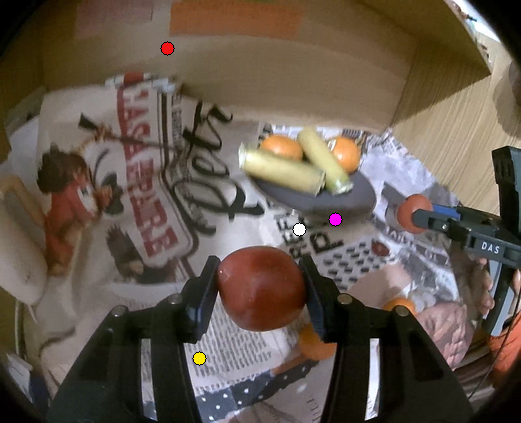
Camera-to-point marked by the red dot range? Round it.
21 centimetres
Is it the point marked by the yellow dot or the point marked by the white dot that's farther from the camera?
The point marked by the white dot
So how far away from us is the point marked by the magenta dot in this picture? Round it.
22 centimetres
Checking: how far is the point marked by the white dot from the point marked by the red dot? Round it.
33 centimetres
